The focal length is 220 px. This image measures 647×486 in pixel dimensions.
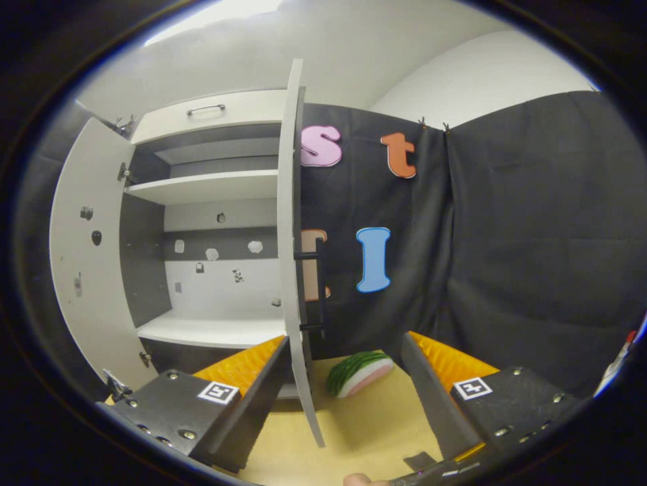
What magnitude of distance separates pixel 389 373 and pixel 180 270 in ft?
3.104

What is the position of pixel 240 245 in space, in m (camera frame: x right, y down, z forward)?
(-0.292, 0.008, 0.722)

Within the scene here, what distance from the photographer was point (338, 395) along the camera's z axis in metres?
0.600

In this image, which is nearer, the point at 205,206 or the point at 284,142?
the point at 284,142

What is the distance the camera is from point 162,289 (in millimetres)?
619

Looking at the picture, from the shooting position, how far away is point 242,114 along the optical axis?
1.463 feet

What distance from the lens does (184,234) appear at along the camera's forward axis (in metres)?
0.679

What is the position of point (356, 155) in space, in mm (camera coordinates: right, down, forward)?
(134, -428, 851)

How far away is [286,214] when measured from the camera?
0.220m

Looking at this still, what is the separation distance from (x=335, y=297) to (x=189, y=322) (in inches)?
22.41

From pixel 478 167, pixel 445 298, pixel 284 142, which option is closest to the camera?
pixel 284 142

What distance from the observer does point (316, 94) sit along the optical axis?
197.4cm

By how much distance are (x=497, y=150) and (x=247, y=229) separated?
110.9 centimetres

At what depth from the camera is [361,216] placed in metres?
0.849

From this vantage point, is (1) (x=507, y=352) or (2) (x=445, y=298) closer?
(1) (x=507, y=352)

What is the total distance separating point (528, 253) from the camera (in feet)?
1.724

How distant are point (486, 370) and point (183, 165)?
0.961 meters

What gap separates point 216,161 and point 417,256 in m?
0.932

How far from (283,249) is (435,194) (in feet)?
2.998

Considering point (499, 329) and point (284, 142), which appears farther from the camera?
point (499, 329)

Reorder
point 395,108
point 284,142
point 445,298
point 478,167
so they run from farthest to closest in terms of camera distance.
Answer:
point 395,108 > point 445,298 > point 478,167 > point 284,142

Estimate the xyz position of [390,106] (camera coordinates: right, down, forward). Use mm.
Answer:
(650, -1617, 1734)

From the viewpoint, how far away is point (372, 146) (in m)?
0.865
